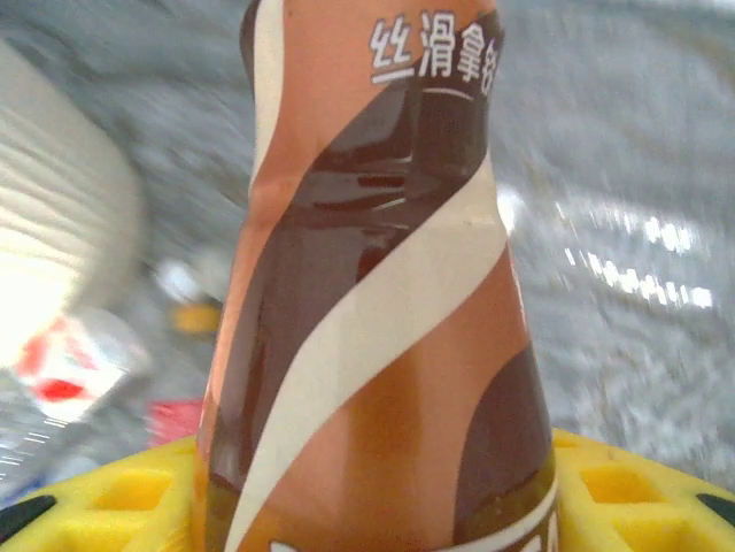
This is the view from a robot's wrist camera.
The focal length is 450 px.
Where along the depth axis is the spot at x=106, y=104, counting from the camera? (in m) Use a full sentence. The range from the camera to the spot at x=106, y=104 is 0.394 meters.
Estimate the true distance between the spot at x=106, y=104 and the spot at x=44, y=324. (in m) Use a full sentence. The spot at x=44, y=324 lies at a distance from the spot at x=106, y=104 of about 0.211 meters.
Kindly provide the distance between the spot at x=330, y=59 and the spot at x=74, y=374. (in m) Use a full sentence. The distance of the spot at x=330, y=59 from the spot at x=74, y=374 is about 0.301 meters.
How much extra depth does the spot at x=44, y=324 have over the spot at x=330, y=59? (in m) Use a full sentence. In this image, the spot at x=44, y=324 is behind the spot at x=330, y=59 by roughly 0.226 meters.
